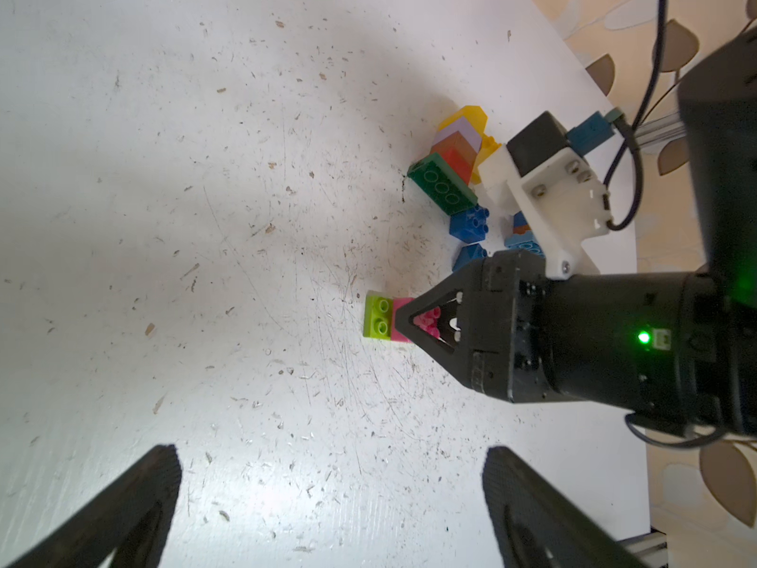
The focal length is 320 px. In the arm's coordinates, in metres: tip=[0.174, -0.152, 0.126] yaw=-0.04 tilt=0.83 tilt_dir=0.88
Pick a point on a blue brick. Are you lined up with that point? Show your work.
Blue brick: pixel (470, 221)
Where the gripper would land if lowered vertically: (225, 401)
Error right in the picture: about 0.217 m
Error up in the picture: about 0.138 m
Picture right, in the arm's axes = (cos(yaw), sin(yaw)) = (cos(-0.04), sin(-0.04)) = (0.999, -0.040)
Picture up, in the arm's axes = (-sin(yaw), cos(yaw)) = (0.040, 0.999)
Move = error right * picture right + error up * picture up = 0.217 * (0.999, -0.040) + 0.138 * (0.040, 0.999) = (0.222, 0.129) m
Goal = tip + move = (0.174, -0.152) + (0.222, 0.129) = (0.396, -0.023) m
Length of the move = sqrt(0.222^2 + 0.129^2) = 0.257 m
Lined up (within 0.02 m)? 0.257 >= 0.02, so no
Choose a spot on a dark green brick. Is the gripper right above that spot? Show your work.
Dark green brick: pixel (432, 174)
Where the gripper would land if lowered vertically: (225, 401)
Error right in the picture: about 0.171 m
Error up in the picture: about 0.173 m
Picture right, in the arm's axes = (cos(yaw), sin(yaw)) = (cos(-0.04), sin(-0.04)) = (0.999, -0.040)
Picture up, in the arm's axes = (-sin(yaw), cos(yaw)) = (0.040, 0.999)
Move = error right * picture right + error up * picture up = 0.171 * (0.999, -0.040) + 0.173 * (0.040, 0.999) = (0.178, 0.166) m
Goal = tip + move = (0.174, -0.152) + (0.178, 0.166) = (0.352, 0.014) m
Length of the move = sqrt(0.178^2 + 0.166^2) = 0.243 m
Lined up (within 0.02 m)? 0.243 >= 0.02, so no
